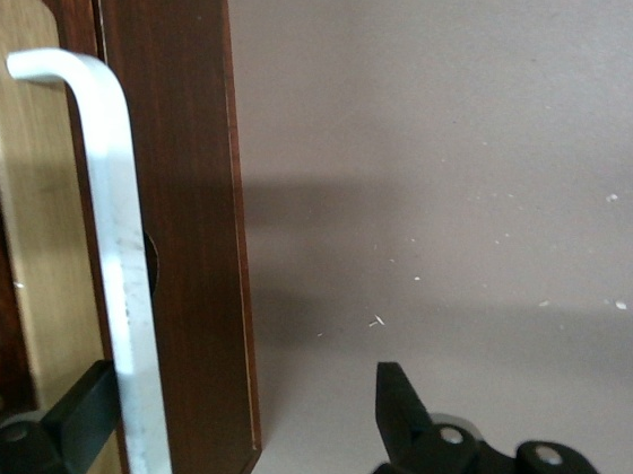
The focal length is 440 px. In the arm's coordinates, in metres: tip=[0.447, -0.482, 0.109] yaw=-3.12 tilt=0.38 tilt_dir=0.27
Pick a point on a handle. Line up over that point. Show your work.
Handle: at (118, 271)
Where the gripper would land: (328, 285)
Gap right in the image ≈ -0.024 m
Gap up in the image ≈ 0.053 m
Image right, in the arm's axes = (cos(yaw), sin(yaw)) = (cos(-3.12), sin(-3.12)) = (-1.000, -0.022)
Image up, in the arm's axes = (-sin(yaw), cos(yaw)) = (0.022, -1.000)
Move = gap right × image right + gap up × image up = -0.024 × (-1.000, -0.022) + 0.053 × (0.022, -1.000) = (0.025, -0.052) m
New position = tip + move = (0.447, -0.482) + (0.025, -0.052) = (0.472, -0.534) m
Length of the move = √(0.025² + (-0.052)²) = 0.058 m
Lined up before moving (within 0.02 m)? 0.058 ≥ 0.02, so no
